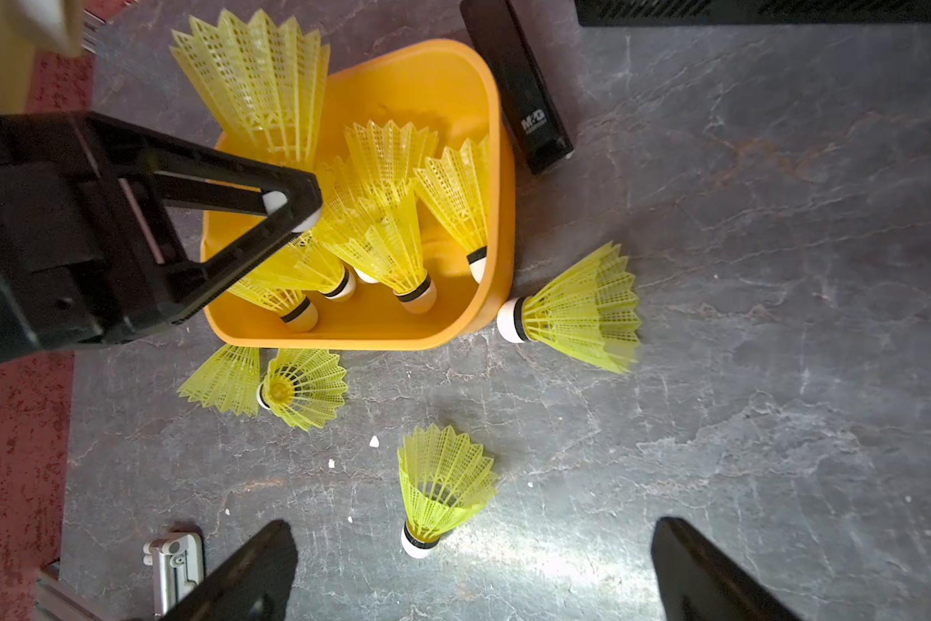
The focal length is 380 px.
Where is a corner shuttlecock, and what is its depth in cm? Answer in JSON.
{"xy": [576, 308], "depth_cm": 18.7}
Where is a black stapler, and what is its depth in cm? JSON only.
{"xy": [523, 98], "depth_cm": 21.8}
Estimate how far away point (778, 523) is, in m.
0.191
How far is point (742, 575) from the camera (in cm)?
7.2
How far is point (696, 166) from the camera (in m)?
0.213
